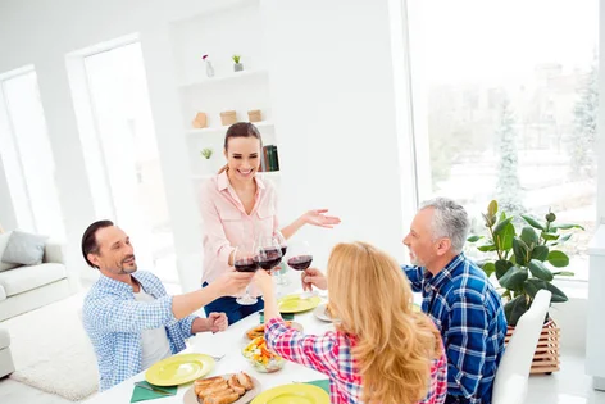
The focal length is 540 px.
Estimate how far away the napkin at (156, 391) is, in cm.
162.7
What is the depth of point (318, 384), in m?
1.59
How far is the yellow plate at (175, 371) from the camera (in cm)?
173.6
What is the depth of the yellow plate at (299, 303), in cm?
221.3
